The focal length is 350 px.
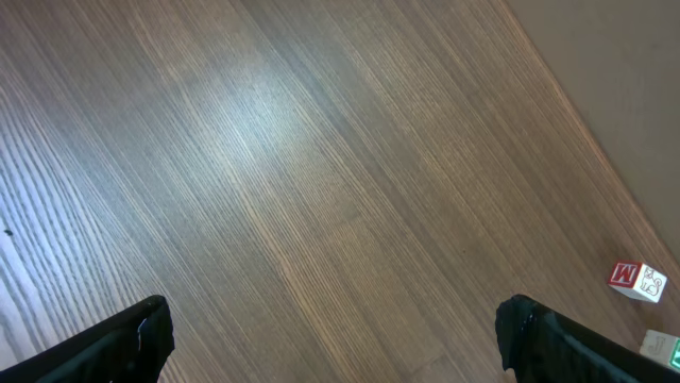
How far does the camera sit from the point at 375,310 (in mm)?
344

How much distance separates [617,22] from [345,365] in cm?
51.2

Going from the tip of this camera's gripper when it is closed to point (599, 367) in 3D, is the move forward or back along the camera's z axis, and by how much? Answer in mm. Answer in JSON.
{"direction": "back", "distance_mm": 33}

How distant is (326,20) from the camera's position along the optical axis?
0.378 m

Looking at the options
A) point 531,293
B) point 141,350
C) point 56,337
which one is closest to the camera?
point 141,350

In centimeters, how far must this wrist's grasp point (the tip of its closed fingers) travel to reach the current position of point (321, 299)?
25.5

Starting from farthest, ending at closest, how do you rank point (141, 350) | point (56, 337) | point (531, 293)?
point (531, 293) > point (56, 337) > point (141, 350)

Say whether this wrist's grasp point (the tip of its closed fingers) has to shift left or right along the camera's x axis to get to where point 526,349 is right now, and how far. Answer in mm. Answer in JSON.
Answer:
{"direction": "right", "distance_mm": 47}

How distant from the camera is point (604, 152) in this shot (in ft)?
1.298

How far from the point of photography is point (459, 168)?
37.3cm

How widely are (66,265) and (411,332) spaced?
335 millimetres

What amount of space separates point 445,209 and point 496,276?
0.291 feet

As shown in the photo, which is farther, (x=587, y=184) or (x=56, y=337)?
(x=587, y=184)

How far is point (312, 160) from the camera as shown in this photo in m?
0.356

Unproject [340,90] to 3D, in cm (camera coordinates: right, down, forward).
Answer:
(-0.1, -10.8, 36.9)

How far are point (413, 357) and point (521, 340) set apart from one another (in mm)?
286

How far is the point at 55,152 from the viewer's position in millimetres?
328

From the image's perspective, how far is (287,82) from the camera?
36.3 cm

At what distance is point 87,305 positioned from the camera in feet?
1.031

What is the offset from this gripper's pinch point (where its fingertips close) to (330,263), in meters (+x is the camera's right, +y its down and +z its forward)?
(-0.010, 0.037, 0.249)

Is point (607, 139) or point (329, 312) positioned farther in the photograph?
point (607, 139)

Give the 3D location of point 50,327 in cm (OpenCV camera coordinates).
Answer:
(-26.3, 12.2, 30.8)

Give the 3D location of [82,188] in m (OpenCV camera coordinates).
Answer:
(-0.247, -0.003, 0.326)

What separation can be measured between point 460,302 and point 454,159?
0.495ft

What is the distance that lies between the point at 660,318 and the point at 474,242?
229 mm

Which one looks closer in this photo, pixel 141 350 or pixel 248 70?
pixel 141 350

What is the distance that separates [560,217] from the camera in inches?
14.95
